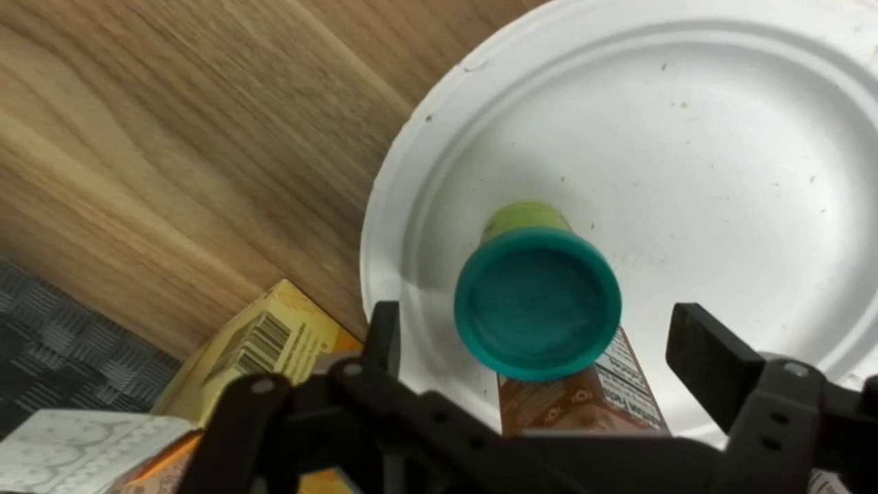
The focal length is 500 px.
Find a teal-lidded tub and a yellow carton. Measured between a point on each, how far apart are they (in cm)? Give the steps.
Teal-lidded tub: at (538, 304), depth ≈ 15.1 cm
Yellow carton: at (298, 363), depth ≈ 19.4 cm
Offset in the image plane ≈ 8.8 cm
Depth offset = 19.4 - 15.1 = 4.3 cm
Distance = √(offset in the image plane² + depth offset²) = √(8.8² + 4.3²) = 9.8 cm
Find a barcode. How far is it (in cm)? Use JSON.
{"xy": [265, 340], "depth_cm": 18.6}
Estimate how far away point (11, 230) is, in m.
0.212
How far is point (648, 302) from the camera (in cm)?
21.7
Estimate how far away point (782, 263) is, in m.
0.203
